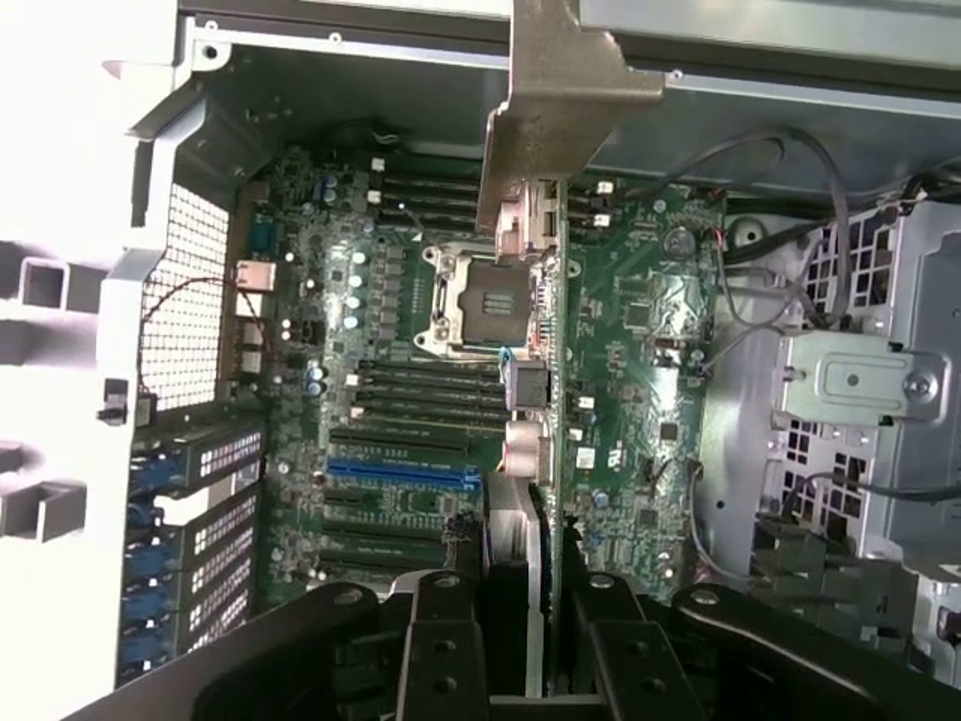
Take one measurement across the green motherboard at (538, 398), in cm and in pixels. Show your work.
Actual size ≈ 29.8 cm
Endpoints: (243, 373), (701, 413)
Size in the image = sqrt((701 - 243)^2 + (413 - 373)^2) = 460 px
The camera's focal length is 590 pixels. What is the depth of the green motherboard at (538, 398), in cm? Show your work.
Depth = focal length * actual size / size in the image = 590 * 29.8 / 460 = 38.2 cm
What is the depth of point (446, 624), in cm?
9.2
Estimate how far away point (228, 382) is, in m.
0.361
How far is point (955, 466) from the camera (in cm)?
31.4
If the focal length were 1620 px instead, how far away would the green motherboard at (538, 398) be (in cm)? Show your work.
Depth = focal length * actual size / size in the image = 1620 * 29.8 / 460 = 104.9 cm
